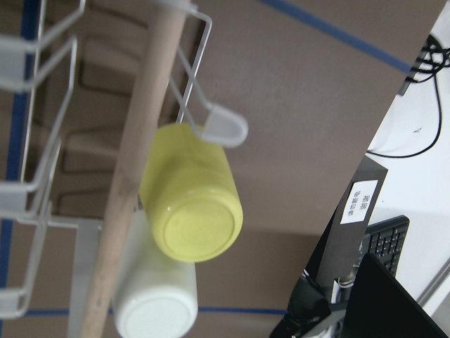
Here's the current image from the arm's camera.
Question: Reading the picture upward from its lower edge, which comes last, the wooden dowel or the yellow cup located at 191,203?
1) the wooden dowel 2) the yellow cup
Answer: 1) the wooden dowel

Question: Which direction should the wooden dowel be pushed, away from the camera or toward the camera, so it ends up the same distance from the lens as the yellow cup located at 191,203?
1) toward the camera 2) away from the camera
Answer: 2) away from the camera

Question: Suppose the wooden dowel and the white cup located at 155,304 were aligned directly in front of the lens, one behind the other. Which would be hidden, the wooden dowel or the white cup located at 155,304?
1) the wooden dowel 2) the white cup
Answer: 2) the white cup

